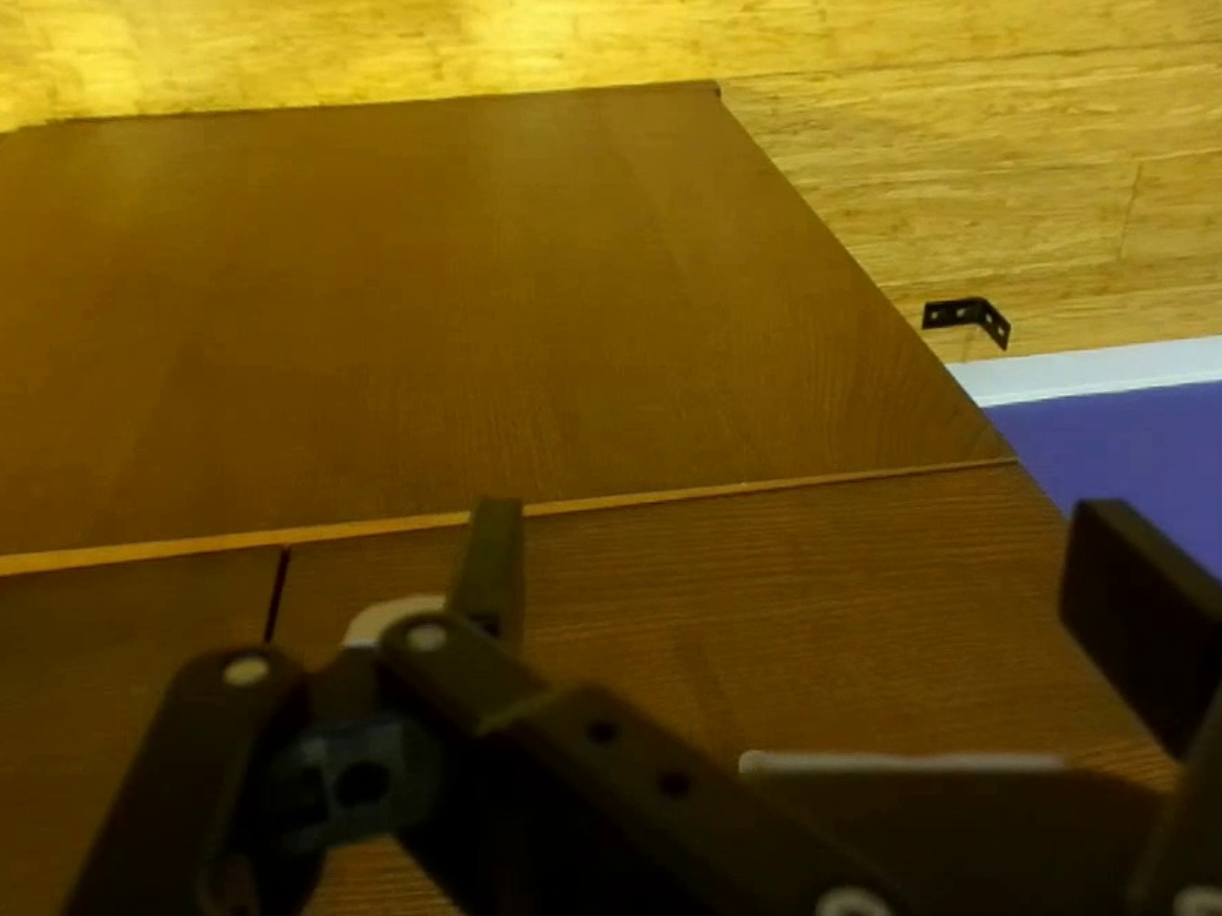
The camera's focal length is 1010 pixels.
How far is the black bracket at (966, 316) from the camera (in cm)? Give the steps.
Real size ≈ 12.5 cm
Edges: (924, 306), (1010, 328)
Apparent size = sqrt((1010 - 924)^2 + (328 - 306)^2) = 89 px
Distance = focal length * real size / apparent size = 1010 * 12.5 / 89 = 141.9 cm
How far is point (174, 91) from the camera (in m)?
1.06
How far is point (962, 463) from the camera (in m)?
0.49
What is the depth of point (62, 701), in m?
0.38
